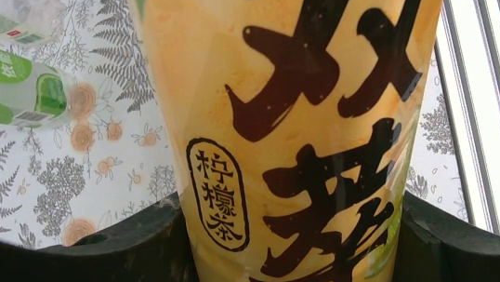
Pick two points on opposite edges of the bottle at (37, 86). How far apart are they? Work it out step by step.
Actual size ~ 6.5 cm
Edge pixels: (37, 62), (37, 127)
Apparent size = 127 - 62 = 65 px
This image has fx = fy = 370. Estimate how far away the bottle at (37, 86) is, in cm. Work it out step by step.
Distance from the camera = focal length * actual size / apparent size = 370 * 6.5 / 65 = 37.0 cm
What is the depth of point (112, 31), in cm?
39.9
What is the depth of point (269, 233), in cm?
6.5
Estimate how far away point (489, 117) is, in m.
0.32
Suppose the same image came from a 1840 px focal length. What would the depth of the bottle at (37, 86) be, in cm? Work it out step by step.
Distance from the camera = focal length * actual size / apparent size = 1840 * 6.5 / 65 = 184.0 cm
